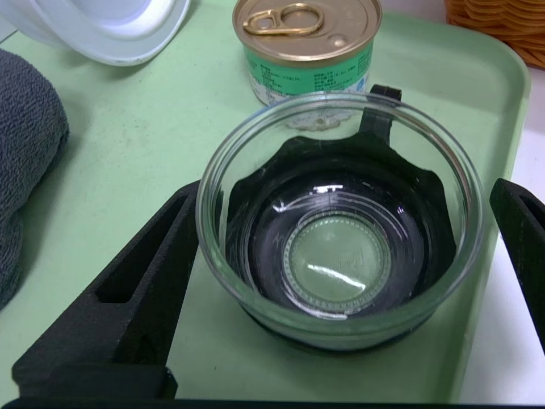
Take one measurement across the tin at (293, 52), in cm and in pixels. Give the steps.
True size ≈ 5.5 cm
Opposite edges: (244, 52), (372, 52)
Size in pixels = 372 - 244 = 128 px
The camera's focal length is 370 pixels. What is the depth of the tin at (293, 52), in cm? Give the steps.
Distance = focal length * true size / size in pixels = 370 * 5.5 / 128 = 15.9 cm
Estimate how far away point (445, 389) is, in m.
0.12
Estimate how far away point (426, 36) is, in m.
0.20
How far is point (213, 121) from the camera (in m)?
0.20
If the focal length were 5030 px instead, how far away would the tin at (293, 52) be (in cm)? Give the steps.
Distance = focal length * true size / size in pixels = 5030 * 5.5 / 128 = 216.1 cm
